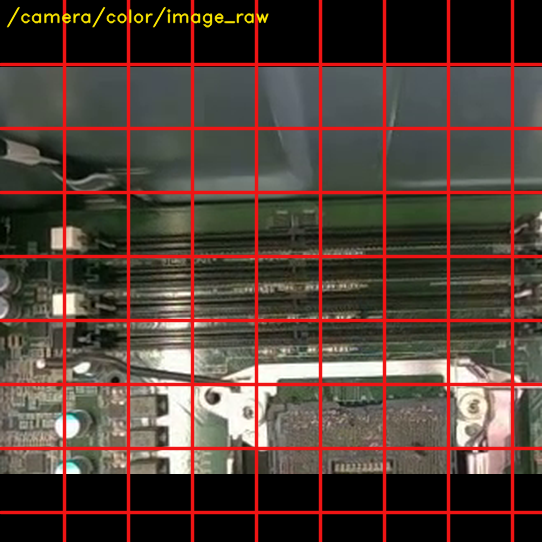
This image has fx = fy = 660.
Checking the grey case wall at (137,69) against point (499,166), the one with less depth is the grey case wall at (137,69).
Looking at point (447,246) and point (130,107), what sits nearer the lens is point (130,107).
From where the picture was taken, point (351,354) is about 0.206 m away.
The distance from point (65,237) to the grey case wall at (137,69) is 0.081 m.
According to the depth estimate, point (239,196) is 0.218 m from the camera.
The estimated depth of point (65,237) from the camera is 0.204 m.
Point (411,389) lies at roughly 0.201 m from the camera.
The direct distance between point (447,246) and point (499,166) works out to 0.030 m.
